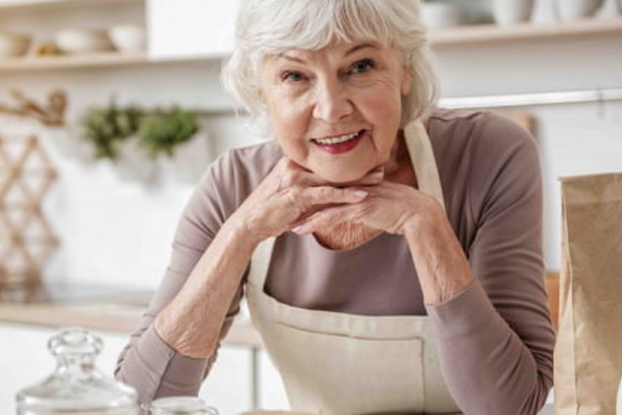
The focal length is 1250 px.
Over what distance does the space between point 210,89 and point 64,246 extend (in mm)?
828

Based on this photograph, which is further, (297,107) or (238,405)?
(238,405)

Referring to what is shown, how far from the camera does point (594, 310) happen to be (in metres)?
1.37

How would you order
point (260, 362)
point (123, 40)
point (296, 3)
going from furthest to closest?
point (123, 40)
point (260, 362)
point (296, 3)

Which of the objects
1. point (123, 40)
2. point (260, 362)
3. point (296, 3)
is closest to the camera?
point (296, 3)

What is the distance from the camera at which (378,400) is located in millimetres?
1783

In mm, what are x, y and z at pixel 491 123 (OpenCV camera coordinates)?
(277, -129, 1938)

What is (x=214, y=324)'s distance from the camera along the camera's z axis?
5.80 ft

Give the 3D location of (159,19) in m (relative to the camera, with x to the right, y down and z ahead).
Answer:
(-0.44, -0.54, 3.60)

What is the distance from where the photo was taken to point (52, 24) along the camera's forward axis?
4244 mm

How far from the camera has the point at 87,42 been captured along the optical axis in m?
3.90

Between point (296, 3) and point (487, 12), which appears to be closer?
point (296, 3)

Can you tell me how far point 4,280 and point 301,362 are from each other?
254 centimetres

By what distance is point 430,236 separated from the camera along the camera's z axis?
5.50ft

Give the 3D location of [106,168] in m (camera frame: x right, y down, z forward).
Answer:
(-0.68, -0.13, 4.14)

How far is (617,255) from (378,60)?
54 cm

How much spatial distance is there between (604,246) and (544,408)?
49cm

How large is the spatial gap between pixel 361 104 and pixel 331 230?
26cm

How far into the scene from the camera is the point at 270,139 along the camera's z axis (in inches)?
79.3

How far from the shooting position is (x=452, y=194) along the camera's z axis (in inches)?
73.6

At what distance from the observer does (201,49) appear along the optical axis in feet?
11.5

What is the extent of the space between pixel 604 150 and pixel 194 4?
3.91 ft

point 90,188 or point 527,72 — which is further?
point 90,188
